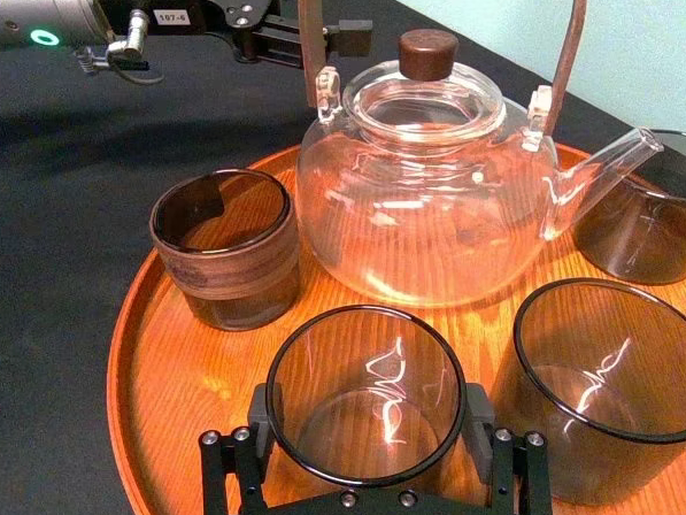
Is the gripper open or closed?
Partly open, around a cup
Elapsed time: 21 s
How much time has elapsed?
21 seconds have elapsed.
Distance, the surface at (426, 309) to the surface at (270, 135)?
I get 23.8 cm.
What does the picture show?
A robot gripper holds a dark-tinted glass cup over a round wooden tray with a clear teapot and other cups.
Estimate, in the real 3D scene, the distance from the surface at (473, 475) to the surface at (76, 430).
Roughly 18.0 cm.
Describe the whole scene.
A round wooden tray on a dark surface holds a clear glass teapot with a wooden lid knob and several tinted glass cups, one with a brown band around it. A gripper at the bottom has its fingers on either side of one cup. Part of another robot arm is visible at the top left, and a pale wall is at the top right.
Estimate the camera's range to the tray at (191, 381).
Estimated at 22.2 cm.
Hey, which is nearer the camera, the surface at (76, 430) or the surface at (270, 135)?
I'd say the surface at (76, 430).
